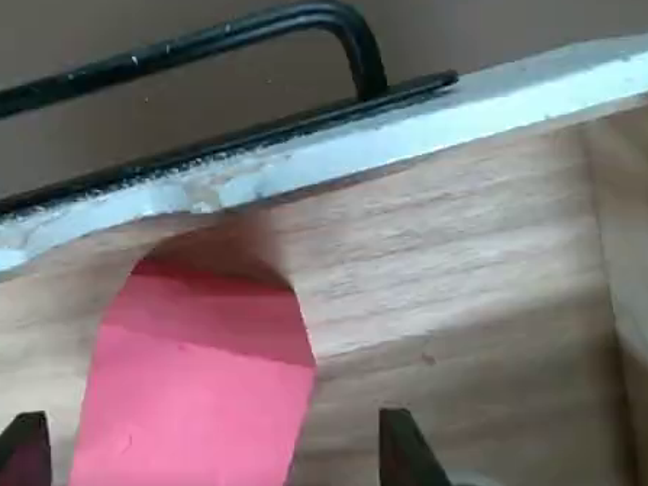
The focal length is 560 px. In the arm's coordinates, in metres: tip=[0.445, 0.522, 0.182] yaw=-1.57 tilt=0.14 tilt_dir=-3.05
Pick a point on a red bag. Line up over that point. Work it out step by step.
Red bag: pixel (193, 422)
Where the gripper would land: (219, 412)
Error right in the image ≈ -0.006 m
Error up in the image ≈ 0.002 m
Image right, in the arm's axes = (cos(yaw), sin(yaw)) = (cos(-1.57), sin(-1.57)) = (0.001, -1.000)
Image up, in the arm's axes = (-sin(yaw), cos(yaw)) = (1.000, 0.001)
Move = error right × image right + error up × image up = -0.006 × (0.001, -1.000) + 0.002 × (1.000, 0.001) = (0.002, 0.006) m
Target = tip + move = (0.445, 0.522) + (0.002, 0.006) = (0.447, 0.528) m
Distance to move = √(0.002² + 0.006²) = 0.006 m
Lined up to begin with (within 0.02 m)? 0.006 < 0.02, so yes
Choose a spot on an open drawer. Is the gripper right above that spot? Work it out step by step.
Open drawer: pixel (466, 243)
Where the gripper would land: (219, 412)
Error right in the image ≈ 0.090 m
Error up in the image ≈ 0.029 m
Image right, in the arm's axes = (cos(yaw), sin(yaw)) = (cos(-1.57), sin(-1.57)) = (0.001, -1.000)
Image up, in the arm's axes = (-sin(yaw), cos(yaw)) = (1.000, 0.001)
Move = error right × image right + error up × image up = 0.090 × (0.001, -1.000) + 0.029 × (1.000, 0.001) = (0.029, -0.090) m
Target = tip + move = (0.445, 0.522) + (0.029, -0.090) = (0.474, 0.432) m
Distance to move = √(0.029² + (-0.090)²) = 0.095 m
Lined up (within 0.02 m)? 0.095 ≥ 0.02, so no
